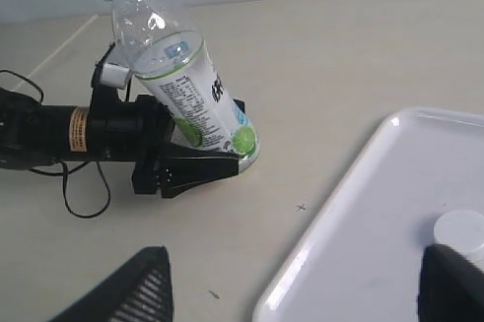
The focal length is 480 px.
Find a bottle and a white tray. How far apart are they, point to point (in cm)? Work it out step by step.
Bottle: pixel (165, 51), depth ~ 39.5 cm
White tray: pixel (335, 317), depth ~ 35.4 cm
Offset in the image plane ~ 24.2 cm
Depth offset = 39.5 - 35.4 = 4.1 cm
Total distance = sqrt(offset in the image plane**2 + depth offset**2) = sqrt(24.2**2 + 4.1**2) = 24.5 cm
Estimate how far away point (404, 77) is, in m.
0.518
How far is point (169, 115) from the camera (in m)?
0.472
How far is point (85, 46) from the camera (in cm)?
89.0
